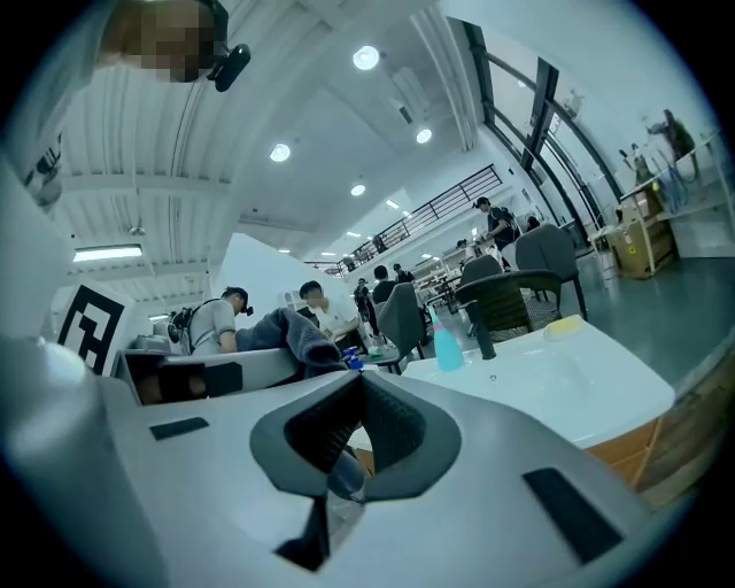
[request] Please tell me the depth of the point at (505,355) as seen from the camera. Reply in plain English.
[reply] The point at (505,355) is at a depth of 390 millimetres.
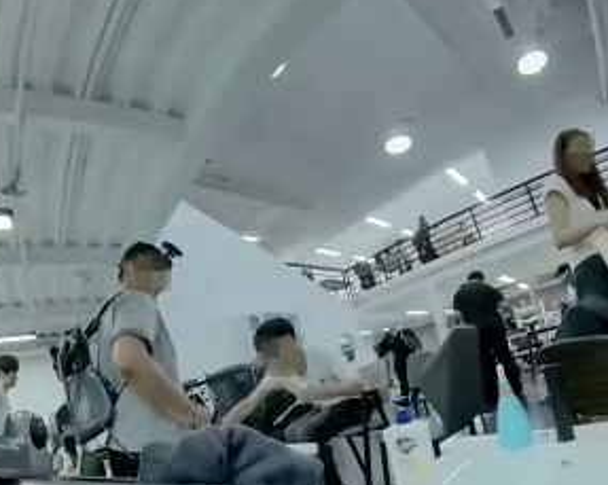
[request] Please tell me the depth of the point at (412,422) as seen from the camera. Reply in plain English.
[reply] The point at (412,422) is at a depth of 508 millimetres.
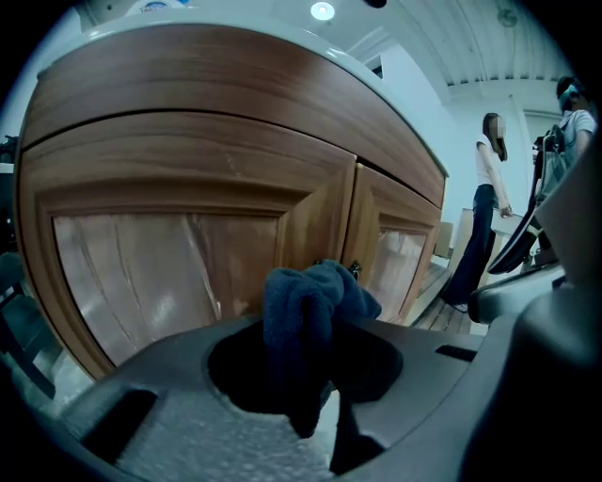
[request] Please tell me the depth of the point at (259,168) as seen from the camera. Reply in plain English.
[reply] The point at (259,168) is at a depth of 68 millimetres.
